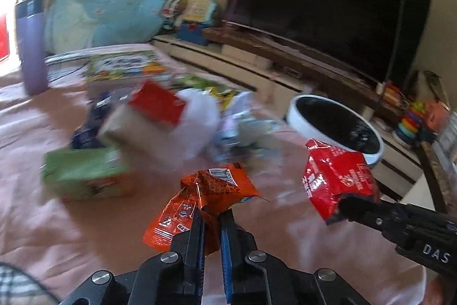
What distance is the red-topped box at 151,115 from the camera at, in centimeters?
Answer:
It's roughly 21.4 cm from the lens.
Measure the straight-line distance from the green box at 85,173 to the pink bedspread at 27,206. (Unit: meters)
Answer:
0.108 m or so.
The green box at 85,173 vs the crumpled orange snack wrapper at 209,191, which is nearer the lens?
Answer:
That's the crumpled orange snack wrapper.
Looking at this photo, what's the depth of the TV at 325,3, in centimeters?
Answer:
95.1 cm or so.
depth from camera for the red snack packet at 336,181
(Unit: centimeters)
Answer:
That's 16.6 cm.
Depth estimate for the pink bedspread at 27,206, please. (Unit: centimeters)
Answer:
The camera is 18.1 cm from the pink bedspread at 27,206.
